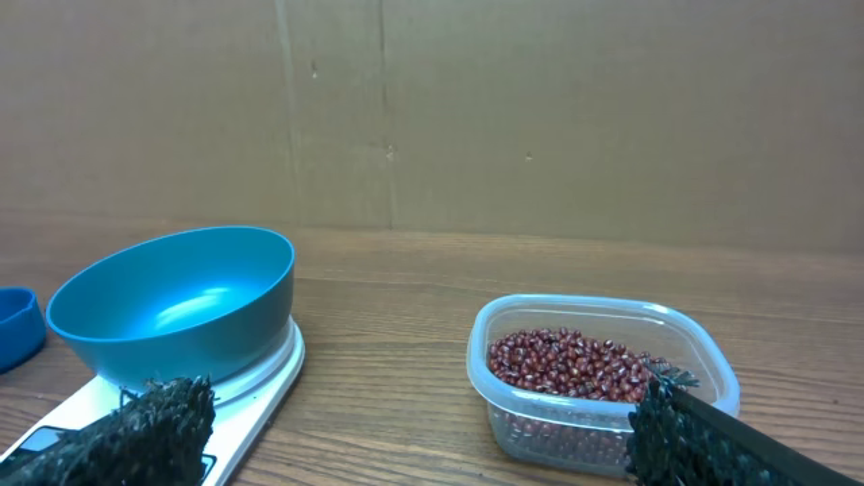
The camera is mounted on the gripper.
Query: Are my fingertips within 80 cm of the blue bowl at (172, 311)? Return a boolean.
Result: true
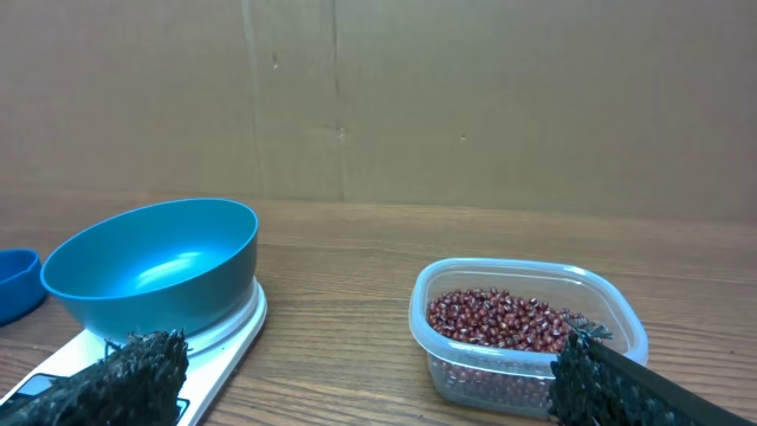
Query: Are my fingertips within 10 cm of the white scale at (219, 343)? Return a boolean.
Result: false
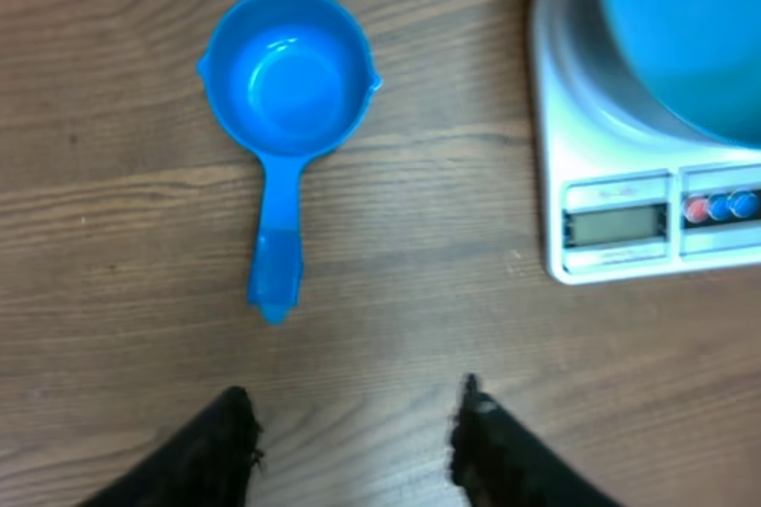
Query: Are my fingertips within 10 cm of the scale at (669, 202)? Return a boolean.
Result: false
